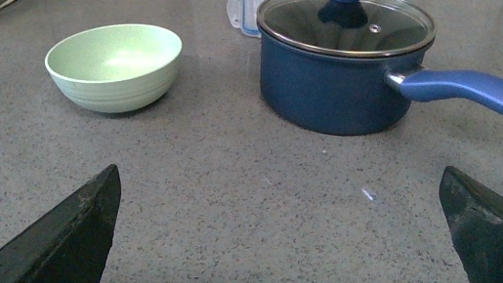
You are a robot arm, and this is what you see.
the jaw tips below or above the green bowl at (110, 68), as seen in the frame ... below
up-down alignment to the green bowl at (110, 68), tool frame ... 13.0 centimetres down
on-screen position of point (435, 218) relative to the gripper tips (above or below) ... below
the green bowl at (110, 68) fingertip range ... 37.4 centimetres
